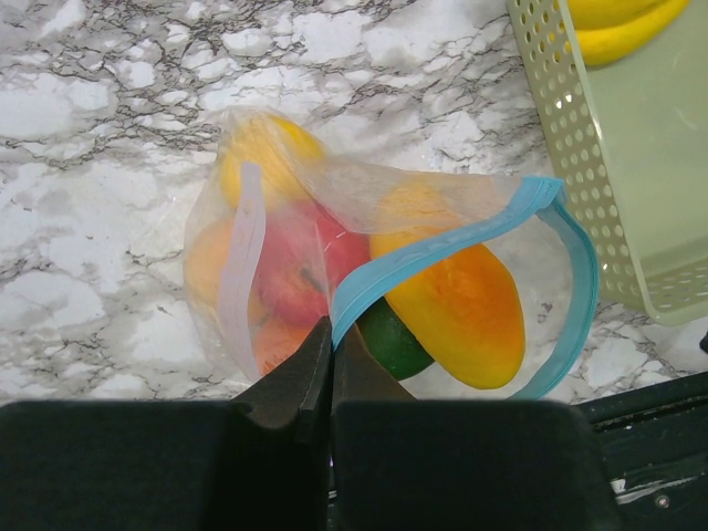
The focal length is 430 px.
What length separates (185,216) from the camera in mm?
359

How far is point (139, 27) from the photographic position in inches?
13.73

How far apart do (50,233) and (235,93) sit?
191mm

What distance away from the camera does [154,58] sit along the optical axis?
35.1 centimetres

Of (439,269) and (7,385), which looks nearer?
(439,269)

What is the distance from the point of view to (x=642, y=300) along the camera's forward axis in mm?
298

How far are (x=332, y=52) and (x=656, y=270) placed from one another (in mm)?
338

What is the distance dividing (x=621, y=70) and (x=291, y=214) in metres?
0.32

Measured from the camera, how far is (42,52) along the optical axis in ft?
1.13

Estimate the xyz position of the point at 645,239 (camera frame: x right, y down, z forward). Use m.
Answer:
(0.253, -0.028, 0.378)

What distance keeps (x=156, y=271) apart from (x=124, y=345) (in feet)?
0.23

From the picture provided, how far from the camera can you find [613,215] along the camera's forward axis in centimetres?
30.3

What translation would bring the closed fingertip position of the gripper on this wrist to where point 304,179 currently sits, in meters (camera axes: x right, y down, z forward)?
(-0.026, -0.075, 0.119)

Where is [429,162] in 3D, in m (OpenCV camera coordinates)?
(0.061, -0.092, 0.367)

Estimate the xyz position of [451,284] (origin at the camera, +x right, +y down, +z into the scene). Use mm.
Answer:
(45, 7, 207)

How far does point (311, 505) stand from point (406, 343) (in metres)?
0.19

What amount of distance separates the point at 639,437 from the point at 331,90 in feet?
1.36

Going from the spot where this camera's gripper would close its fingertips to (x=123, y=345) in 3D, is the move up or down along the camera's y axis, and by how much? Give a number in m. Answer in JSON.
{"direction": "down", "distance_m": 0.044}

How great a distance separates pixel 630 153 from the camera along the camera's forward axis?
0.37 metres

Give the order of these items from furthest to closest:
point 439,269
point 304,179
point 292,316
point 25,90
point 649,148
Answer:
point 649,148, point 25,90, point 304,179, point 292,316, point 439,269

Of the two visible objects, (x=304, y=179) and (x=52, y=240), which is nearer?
(x=304, y=179)

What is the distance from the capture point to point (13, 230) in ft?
1.15

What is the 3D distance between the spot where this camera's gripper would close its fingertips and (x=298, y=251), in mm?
101

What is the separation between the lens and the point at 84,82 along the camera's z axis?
0.35m

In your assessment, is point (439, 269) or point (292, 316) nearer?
point (439, 269)

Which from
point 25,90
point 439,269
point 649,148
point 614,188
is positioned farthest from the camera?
point 649,148

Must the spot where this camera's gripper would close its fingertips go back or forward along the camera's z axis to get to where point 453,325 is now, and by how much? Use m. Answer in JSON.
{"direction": "forward", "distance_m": 0.062}
